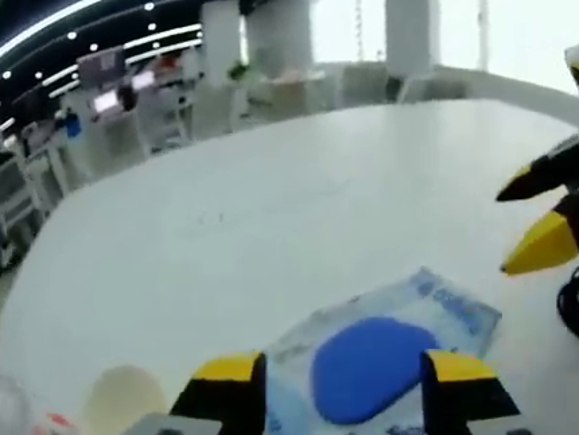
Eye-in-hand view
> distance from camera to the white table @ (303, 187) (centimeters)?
49.7 cm
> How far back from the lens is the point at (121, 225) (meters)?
0.493 m
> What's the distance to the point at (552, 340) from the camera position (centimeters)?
16.0 cm
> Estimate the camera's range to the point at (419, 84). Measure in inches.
48.0 in
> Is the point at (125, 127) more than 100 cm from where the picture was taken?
yes
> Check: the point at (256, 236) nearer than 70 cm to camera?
yes
